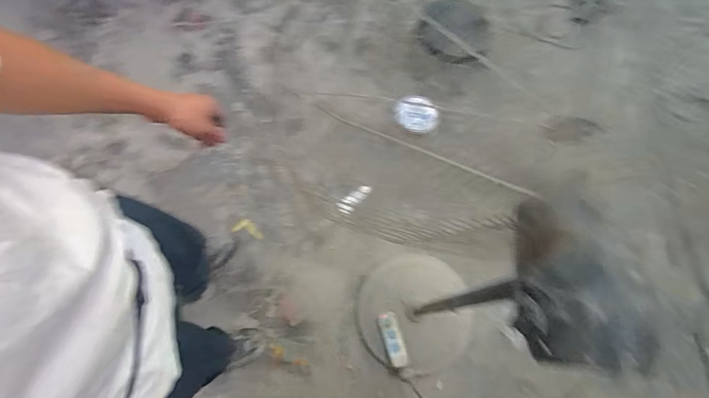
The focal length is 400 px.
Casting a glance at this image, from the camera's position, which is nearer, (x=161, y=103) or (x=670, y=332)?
(x=161, y=103)

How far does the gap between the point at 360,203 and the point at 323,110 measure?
0.44m

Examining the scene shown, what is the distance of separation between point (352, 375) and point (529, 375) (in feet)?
2.03

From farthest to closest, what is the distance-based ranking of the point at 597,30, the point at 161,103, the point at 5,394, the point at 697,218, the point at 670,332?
the point at 597,30
the point at 697,218
the point at 670,332
the point at 161,103
the point at 5,394

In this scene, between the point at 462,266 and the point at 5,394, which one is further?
the point at 462,266

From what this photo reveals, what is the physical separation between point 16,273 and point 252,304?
1183mm

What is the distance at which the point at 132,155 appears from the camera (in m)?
1.50

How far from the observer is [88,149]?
144.8 centimetres

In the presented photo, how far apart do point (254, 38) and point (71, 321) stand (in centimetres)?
162.8

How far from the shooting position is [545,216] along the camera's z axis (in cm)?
44.0

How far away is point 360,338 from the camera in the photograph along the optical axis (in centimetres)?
139.0

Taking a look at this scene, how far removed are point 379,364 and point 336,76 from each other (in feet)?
3.86

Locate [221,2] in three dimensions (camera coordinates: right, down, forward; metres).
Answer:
(-0.578, -0.856, 1.740)

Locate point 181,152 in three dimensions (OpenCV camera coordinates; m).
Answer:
(-0.675, -0.181, 1.560)

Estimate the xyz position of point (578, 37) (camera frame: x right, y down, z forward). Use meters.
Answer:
(1.003, -0.723, 1.790)

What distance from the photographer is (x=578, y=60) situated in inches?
68.91

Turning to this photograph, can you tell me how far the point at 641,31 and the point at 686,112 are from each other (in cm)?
40.7

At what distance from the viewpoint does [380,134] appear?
5.462ft

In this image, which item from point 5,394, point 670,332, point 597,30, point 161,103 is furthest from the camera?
point 597,30

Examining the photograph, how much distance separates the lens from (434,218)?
1521 mm

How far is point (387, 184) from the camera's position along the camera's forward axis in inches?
62.60

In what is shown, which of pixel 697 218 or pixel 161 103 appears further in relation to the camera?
pixel 697 218

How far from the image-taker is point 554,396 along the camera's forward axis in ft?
4.48
